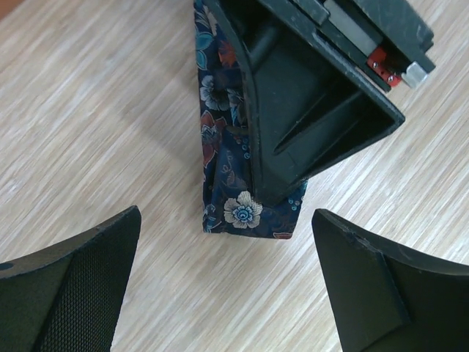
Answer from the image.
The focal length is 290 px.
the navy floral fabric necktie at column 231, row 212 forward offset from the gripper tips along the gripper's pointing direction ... 1 cm
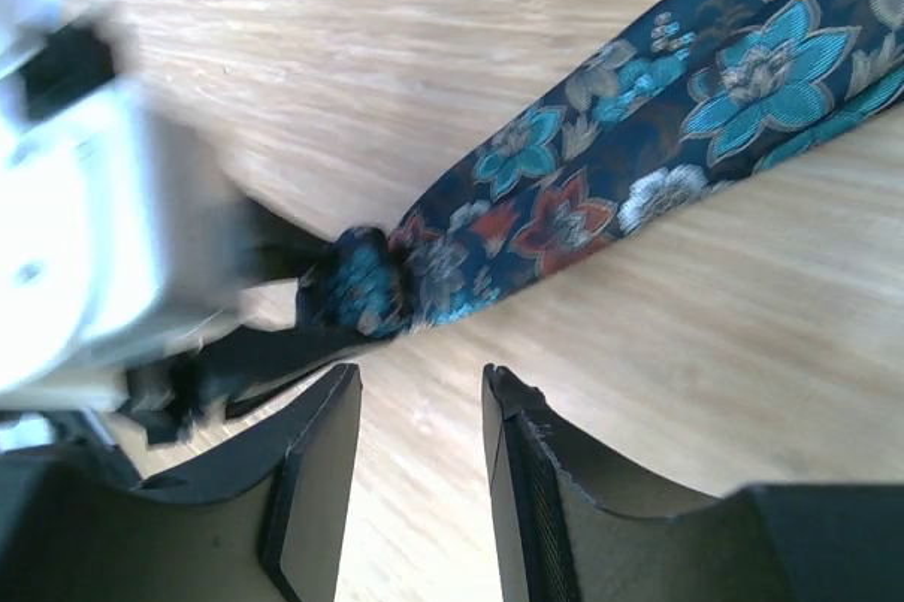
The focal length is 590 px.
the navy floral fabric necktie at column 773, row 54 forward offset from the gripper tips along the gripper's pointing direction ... 6 cm
